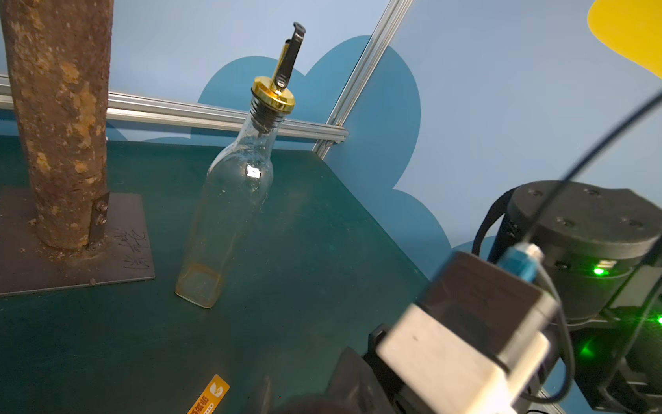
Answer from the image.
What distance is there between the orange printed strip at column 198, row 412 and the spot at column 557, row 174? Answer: about 27.1 inches
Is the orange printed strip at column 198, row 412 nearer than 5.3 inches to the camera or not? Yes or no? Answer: no
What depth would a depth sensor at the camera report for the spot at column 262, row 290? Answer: about 15.0 inches
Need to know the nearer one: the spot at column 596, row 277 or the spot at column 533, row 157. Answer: the spot at column 596, row 277
